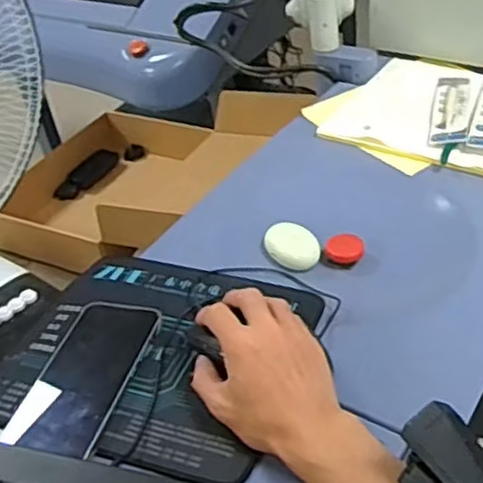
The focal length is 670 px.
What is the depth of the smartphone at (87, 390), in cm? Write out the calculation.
Edge pixels: (118, 306), (41, 451)
Actual span across the line of sight ≈ 13.4 cm
Span in pixels = √((118 − 41)² + (451 − 306)²) = 164 px
Distance = focal length × actual span / span in pixels = 670 × 13.4 / 164 = 54.7 cm
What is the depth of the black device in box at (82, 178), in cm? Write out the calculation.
Edge pixels: (55, 198), (117, 152)
Actual span across the line of sight ≈ 15.2 cm
Span in pixels = √((117 − 55)² + (198 − 152)²) = 77 px
Distance = focal length × actual span / span in pixels = 670 × 15.2 / 77 = 132.3 cm
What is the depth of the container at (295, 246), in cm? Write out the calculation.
Edge pixels: (262, 246), (321, 246)
Actual span across the line of sight ≈ 6.1 cm
Span in pixels = 321 − 262 = 59 px
Distance = focal length × actual span / span in pixels = 670 × 6.1 / 59 = 69.3 cm
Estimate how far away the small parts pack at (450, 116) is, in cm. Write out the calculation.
Edge pixels: (454, 76), (448, 145)
Actual span across the line of sight ≈ 8.7 cm
Span in pixels = √((454 − 448)² + (145 − 76)²) = 69 px
Distance = focal length × actual span / span in pixels = 670 × 8.7 / 69 = 84.5 cm
